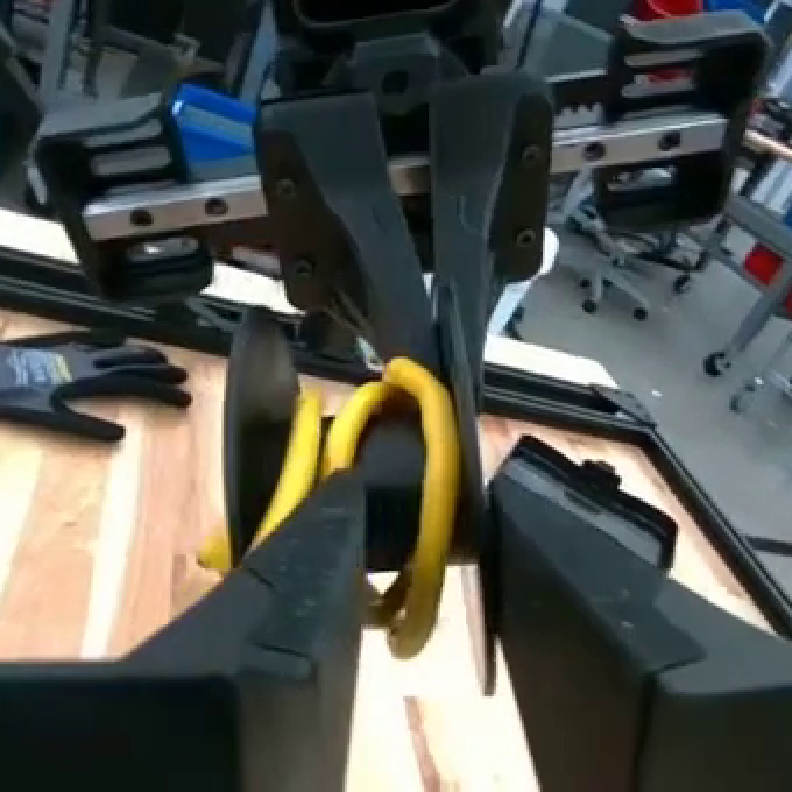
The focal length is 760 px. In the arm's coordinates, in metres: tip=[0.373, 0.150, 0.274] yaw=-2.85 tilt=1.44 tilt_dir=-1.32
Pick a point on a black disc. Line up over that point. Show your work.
Black disc: pixel (248, 441)
Spot straight below the gripper: (430, 504)
Gap right in the picture ≈ -0.028 m
Gap up in the picture ≈ 0.008 m
Picture right, in the arm's axes = (cos(yaw), sin(yaw)) = (cos(-2.85), sin(-2.85)) = (-0.958, -0.287)
Picture up, in the arm's axes = (-sin(yaw), cos(yaw)) = (0.287, -0.958)
Move = gap right * picture right + gap up * picture up = -0.028 * (-0.958, -0.287) + 0.008 * (0.287, -0.958) = (0.029, 0.000) m
New position = tip + move = (0.373, 0.150) + (0.029, 0.000) = (0.402, 0.150) m
Length of the move = sqrt(0.029^2 + 0.000^2) = 0.029 m
Lined up before the move (within 0.02 m)? 0.029 >= 0.02, so no
